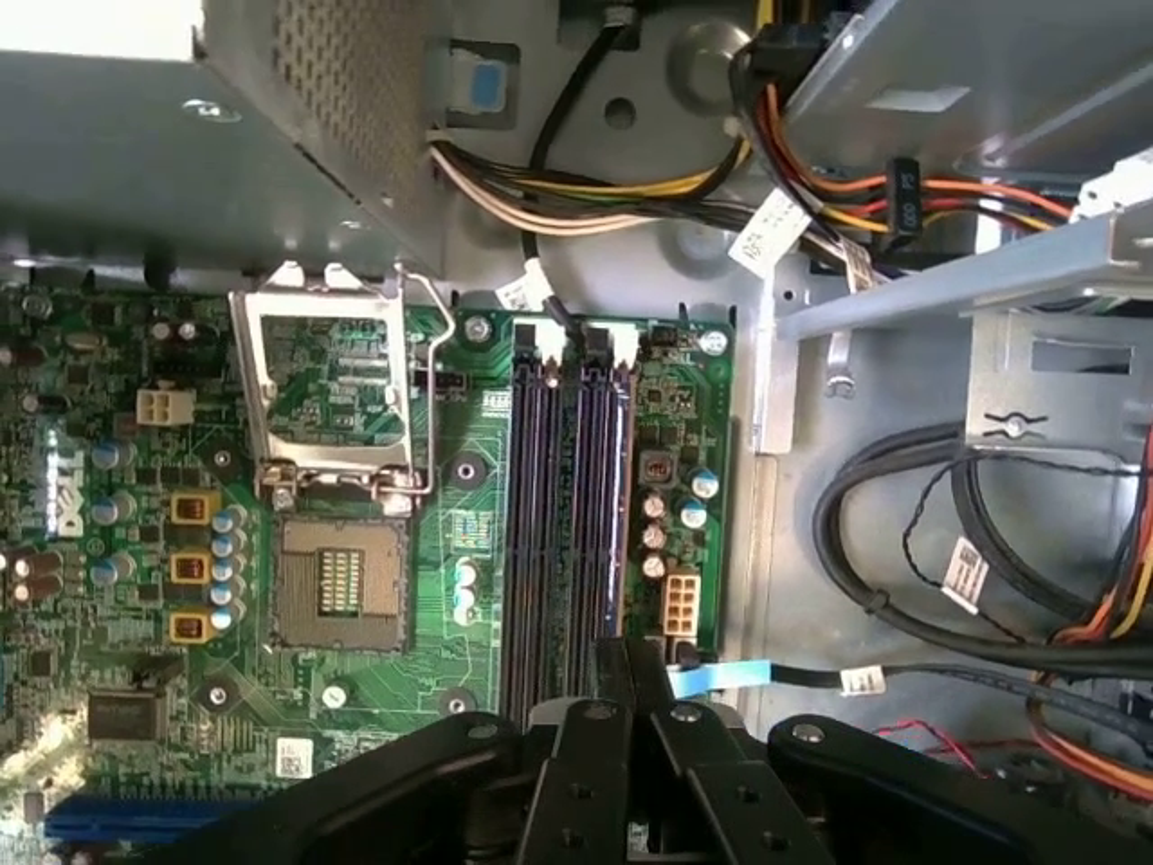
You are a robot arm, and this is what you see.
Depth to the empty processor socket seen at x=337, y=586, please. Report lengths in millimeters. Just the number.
220
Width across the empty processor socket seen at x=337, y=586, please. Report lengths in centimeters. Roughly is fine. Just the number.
4
